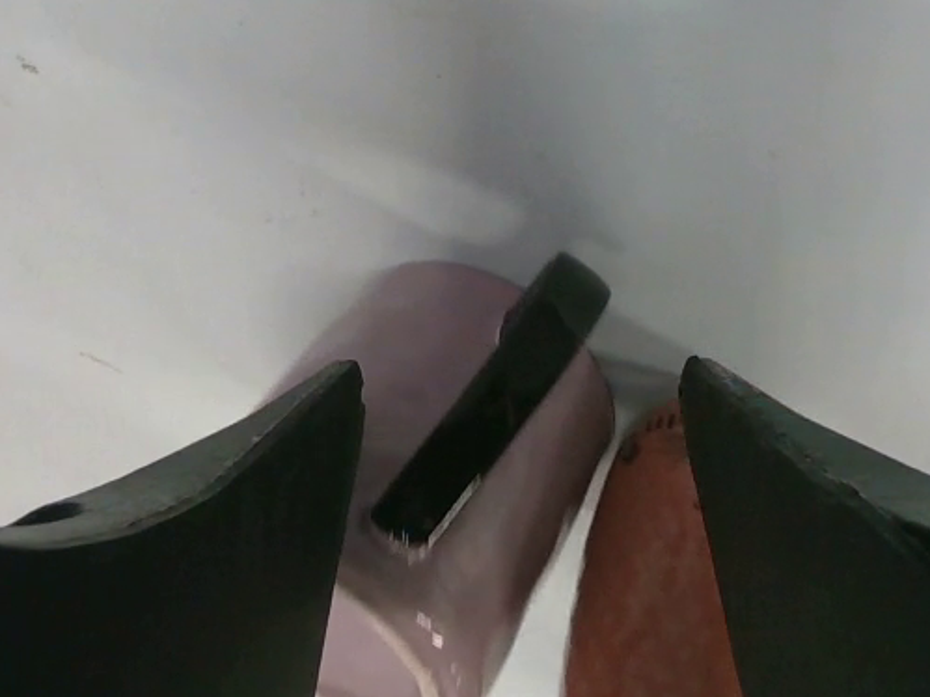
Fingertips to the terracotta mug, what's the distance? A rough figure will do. about 6 centimetres
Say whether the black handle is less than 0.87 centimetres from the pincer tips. no
